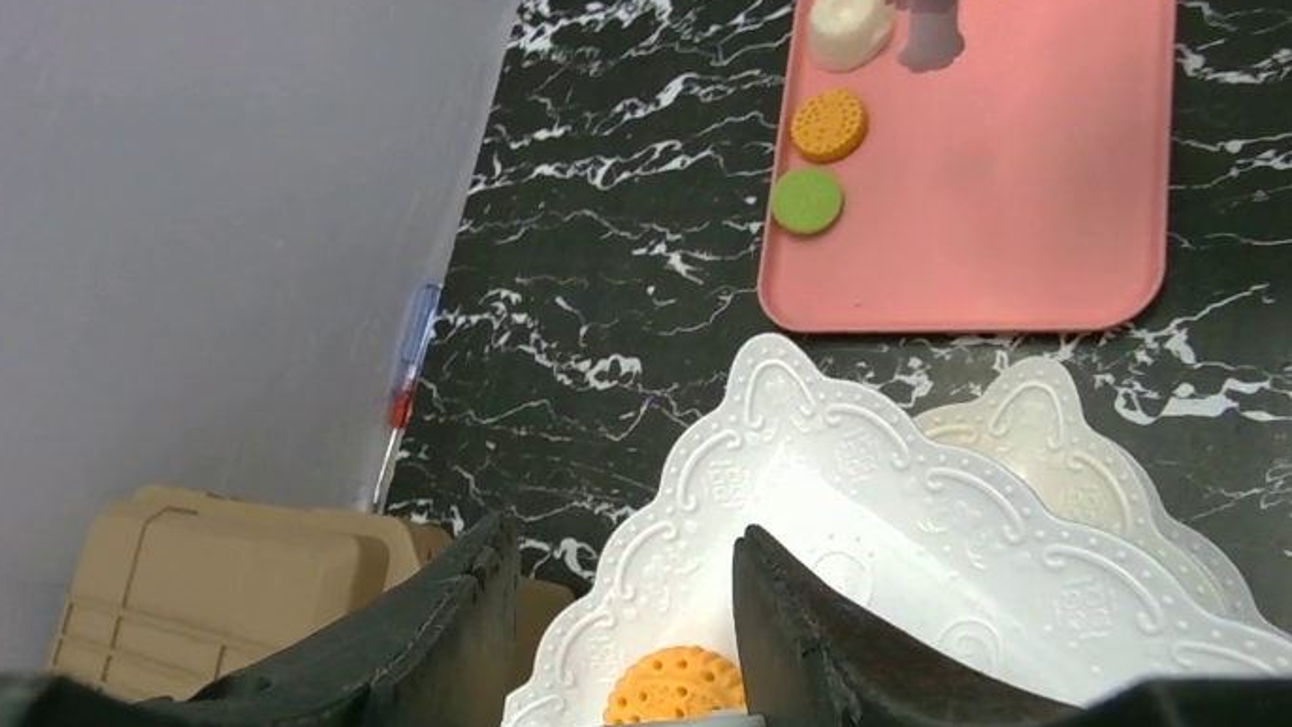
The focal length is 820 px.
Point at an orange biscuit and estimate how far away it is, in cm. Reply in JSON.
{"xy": [831, 117], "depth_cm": 52.0}
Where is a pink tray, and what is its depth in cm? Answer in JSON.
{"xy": [999, 234], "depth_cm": 46.4}
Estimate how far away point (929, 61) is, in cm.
36.8
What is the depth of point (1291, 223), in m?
0.402
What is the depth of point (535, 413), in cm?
59.1
